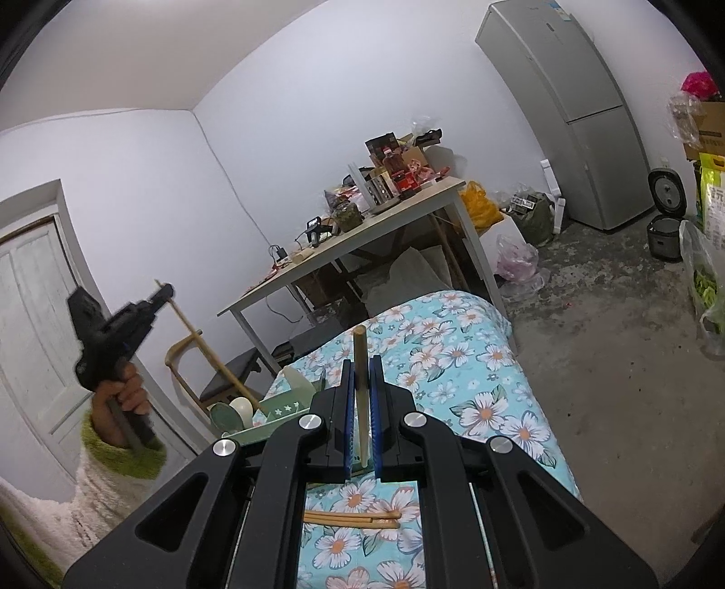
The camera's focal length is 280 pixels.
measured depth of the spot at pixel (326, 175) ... 213.3 centimeters
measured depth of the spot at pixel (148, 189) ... 150.9 centimeters
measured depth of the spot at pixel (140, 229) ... 139.7 centimeters
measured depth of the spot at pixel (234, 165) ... 227.7 centimeters
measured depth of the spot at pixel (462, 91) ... 158.7 centimeters
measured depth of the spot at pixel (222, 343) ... 172.8 centimeters
